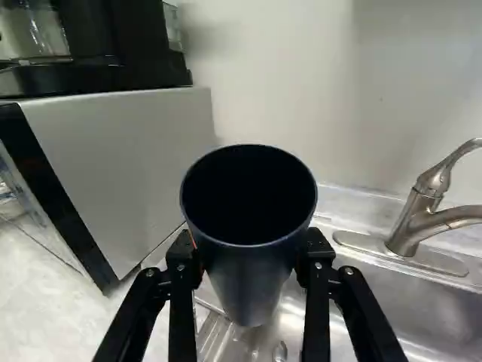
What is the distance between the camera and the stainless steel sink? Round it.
0.36 meters.

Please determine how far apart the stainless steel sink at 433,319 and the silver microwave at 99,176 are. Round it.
0.68 meters.

